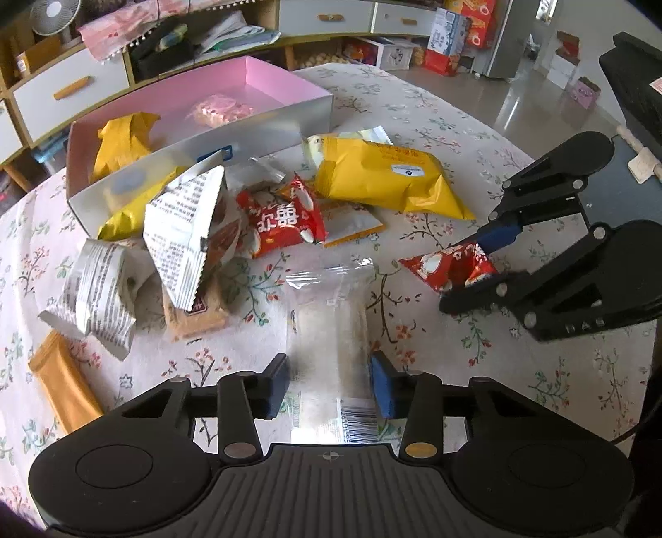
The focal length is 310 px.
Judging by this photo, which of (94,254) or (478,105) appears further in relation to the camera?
(478,105)

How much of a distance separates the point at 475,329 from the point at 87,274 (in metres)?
0.24

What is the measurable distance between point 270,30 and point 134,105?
33.91 inches

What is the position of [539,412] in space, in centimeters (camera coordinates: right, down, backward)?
(5.7, 3.5, -6.5)

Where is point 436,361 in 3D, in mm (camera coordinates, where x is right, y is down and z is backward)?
(61, 44, -170)

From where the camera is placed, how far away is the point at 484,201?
0.26 meters

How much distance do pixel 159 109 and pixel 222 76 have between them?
0.10 metres

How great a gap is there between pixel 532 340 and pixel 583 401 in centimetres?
6.9

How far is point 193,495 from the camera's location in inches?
1.69

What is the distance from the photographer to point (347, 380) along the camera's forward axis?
5.30 inches

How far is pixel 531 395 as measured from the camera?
0.527 ft

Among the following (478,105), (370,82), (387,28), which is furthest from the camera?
(478,105)

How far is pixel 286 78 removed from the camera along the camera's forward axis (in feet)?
0.95

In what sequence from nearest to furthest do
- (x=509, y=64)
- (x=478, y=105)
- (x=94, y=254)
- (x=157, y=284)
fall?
(x=94, y=254)
(x=157, y=284)
(x=478, y=105)
(x=509, y=64)

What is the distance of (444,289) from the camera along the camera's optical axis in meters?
0.18

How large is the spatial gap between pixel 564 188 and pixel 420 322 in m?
0.12

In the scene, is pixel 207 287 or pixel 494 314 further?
pixel 494 314

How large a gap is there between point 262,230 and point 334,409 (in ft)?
0.37

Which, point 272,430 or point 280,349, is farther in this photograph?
point 280,349

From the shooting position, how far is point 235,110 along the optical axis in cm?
25.7

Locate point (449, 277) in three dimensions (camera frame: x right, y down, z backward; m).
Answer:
(0.070, -0.005, -0.174)

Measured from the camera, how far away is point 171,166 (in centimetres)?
20.5

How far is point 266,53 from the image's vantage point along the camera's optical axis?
0.89 metres
